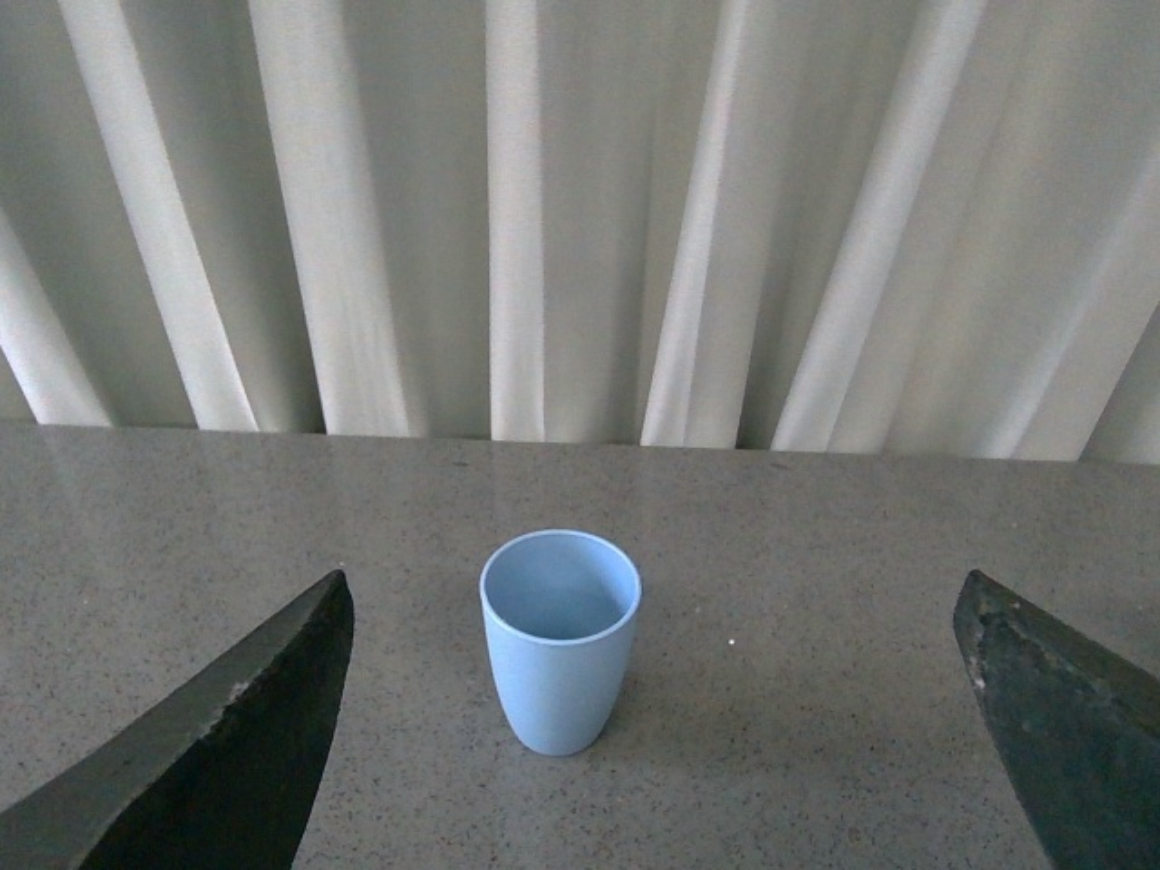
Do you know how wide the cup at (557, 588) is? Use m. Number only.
0.068

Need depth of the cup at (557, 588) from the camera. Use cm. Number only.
40.4

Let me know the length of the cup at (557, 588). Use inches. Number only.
4.7

